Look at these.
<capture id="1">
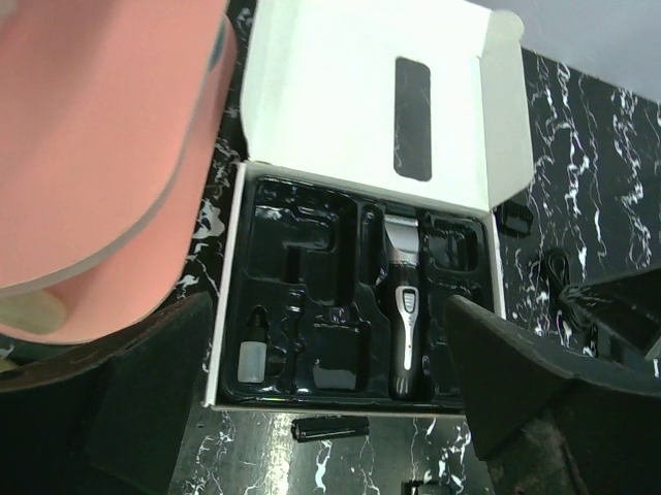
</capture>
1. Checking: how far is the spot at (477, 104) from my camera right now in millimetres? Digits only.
469
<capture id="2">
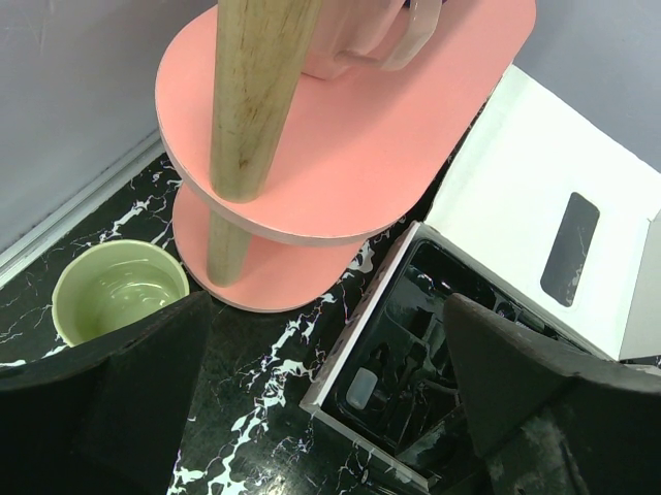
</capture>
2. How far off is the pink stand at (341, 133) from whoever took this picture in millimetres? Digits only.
248
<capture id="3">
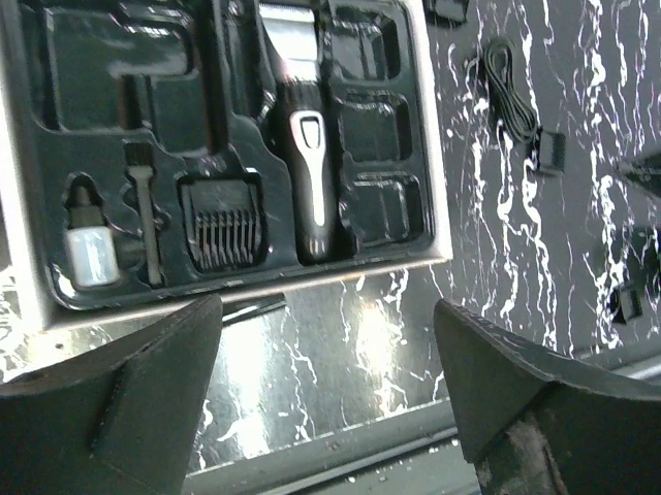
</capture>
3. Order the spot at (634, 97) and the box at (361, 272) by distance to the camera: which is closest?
box at (361, 272)
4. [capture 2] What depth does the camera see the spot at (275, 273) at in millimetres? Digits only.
379
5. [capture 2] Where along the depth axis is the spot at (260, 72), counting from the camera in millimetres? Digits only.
129
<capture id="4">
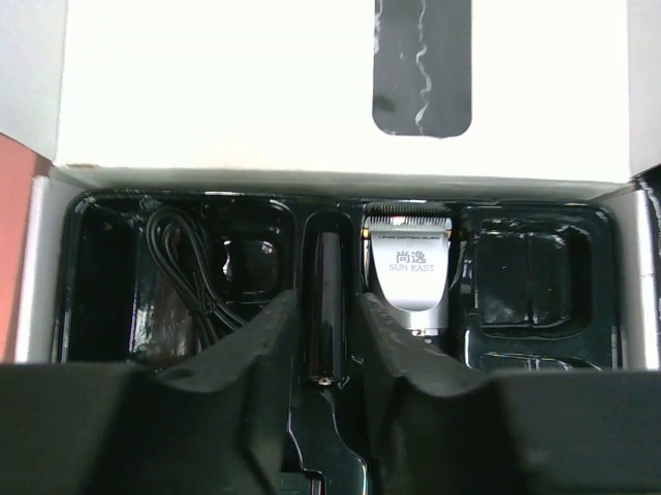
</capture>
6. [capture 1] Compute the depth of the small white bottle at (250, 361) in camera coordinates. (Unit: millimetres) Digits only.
317
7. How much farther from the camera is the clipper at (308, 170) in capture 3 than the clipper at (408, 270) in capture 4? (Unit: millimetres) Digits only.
82
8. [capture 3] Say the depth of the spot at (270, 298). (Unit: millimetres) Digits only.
308
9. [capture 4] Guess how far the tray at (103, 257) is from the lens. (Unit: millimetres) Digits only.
199
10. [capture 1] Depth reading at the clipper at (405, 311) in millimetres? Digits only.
375
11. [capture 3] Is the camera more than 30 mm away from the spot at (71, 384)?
yes
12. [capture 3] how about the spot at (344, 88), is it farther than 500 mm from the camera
no
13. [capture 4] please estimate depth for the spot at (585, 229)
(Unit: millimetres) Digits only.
182
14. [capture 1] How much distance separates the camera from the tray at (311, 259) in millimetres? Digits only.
399
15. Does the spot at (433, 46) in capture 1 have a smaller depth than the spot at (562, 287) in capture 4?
no
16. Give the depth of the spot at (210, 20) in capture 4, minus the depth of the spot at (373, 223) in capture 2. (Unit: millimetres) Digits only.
-50
